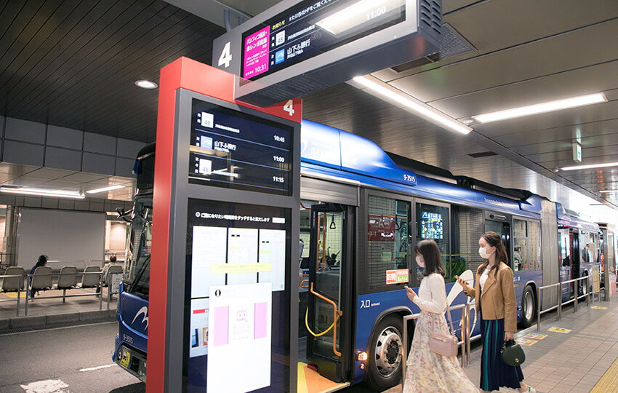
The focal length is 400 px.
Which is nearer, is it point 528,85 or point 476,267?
point 528,85

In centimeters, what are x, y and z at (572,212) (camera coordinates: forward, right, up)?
(1584, 1041, -62)

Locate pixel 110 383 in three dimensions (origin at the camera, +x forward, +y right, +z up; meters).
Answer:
(5.56, -2.74, -2.58)

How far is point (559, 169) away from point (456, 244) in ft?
14.7

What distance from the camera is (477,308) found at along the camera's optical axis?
16.6 feet

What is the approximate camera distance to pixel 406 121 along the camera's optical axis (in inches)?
265

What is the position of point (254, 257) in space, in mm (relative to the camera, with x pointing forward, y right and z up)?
(2889, -390, -437)

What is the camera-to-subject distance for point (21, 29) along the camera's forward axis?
4512 mm

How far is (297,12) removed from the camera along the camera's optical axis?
8.55 feet

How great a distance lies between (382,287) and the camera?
5.31 meters

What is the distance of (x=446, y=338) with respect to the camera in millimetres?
4227

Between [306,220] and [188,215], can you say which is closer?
[188,215]

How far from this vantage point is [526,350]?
24.1ft

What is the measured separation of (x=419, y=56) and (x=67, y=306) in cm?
1177

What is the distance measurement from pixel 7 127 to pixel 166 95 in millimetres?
7594

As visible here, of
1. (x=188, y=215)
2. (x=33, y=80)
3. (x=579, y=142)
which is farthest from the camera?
(x=579, y=142)

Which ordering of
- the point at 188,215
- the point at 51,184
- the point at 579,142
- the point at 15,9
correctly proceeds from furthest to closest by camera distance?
1. the point at 51,184
2. the point at 579,142
3. the point at 15,9
4. the point at 188,215

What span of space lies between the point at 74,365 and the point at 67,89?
14.3 ft

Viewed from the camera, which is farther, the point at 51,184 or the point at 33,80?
the point at 51,184

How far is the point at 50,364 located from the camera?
20.7 ft

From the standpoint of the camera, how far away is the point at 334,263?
5117 mm

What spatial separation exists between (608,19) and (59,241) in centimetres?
2092

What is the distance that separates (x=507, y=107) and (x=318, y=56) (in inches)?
171
